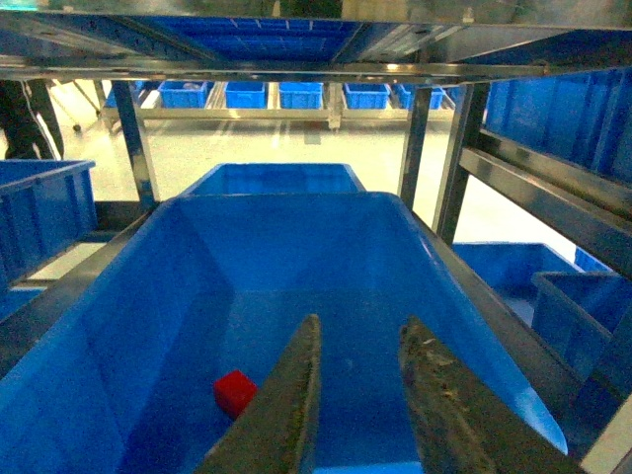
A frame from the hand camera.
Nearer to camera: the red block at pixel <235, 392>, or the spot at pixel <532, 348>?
the red block at pixel <235, 392>
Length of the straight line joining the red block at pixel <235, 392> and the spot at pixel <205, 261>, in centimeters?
24.6 centimeters
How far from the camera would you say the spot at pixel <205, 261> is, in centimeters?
59.5 centimeters
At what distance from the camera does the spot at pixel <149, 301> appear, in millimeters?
433 millimeters
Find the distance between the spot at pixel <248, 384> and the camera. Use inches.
16.2 inches
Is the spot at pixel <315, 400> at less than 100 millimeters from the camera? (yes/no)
yes
